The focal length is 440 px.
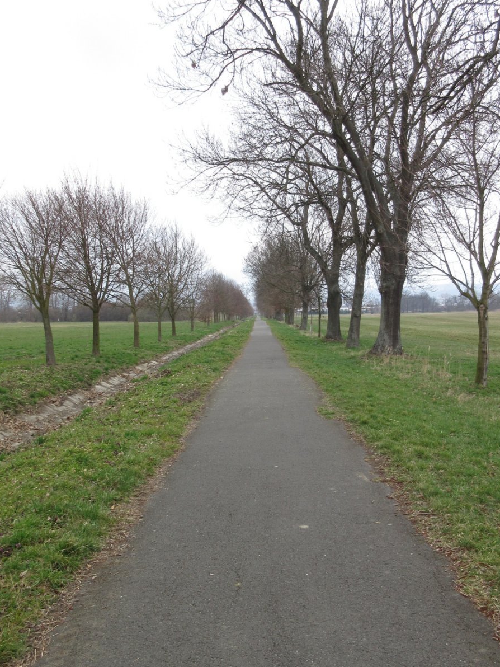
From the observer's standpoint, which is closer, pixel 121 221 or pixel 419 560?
pixel 419 560

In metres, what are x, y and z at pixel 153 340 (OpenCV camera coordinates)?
(-6.82, 0.59, 31.72)

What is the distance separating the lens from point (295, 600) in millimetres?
2981

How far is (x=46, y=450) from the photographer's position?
6964mm

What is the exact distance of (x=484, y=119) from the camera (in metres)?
8.03

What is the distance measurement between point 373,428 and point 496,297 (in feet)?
19.1

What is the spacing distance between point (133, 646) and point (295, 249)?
3021 centimetres

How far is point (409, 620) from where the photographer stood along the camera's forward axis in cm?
272

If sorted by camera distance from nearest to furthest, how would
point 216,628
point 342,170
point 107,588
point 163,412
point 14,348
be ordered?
point 216,628 < point 107,588 < point 163,412 < point 342,170 < point 14,348

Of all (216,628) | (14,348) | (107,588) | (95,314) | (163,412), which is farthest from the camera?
(14,348)

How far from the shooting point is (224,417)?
882 centimetres

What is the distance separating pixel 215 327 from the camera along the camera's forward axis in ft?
188

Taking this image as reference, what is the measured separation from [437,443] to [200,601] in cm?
456

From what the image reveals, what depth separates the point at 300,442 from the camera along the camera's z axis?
271 inches

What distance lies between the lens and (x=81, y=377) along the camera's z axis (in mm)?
14987

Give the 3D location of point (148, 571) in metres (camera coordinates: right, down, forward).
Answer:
(-0.82, 1.94, 3.50)

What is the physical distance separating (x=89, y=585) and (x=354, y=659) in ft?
6.93

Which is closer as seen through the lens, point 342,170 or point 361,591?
point 361,591

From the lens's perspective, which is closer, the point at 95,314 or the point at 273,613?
the point at 273,613

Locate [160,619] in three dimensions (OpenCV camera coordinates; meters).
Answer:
(-0.61, 1.94, 2.87)

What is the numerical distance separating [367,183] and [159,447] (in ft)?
39.0

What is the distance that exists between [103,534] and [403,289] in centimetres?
1778

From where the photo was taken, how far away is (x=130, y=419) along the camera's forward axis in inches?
336
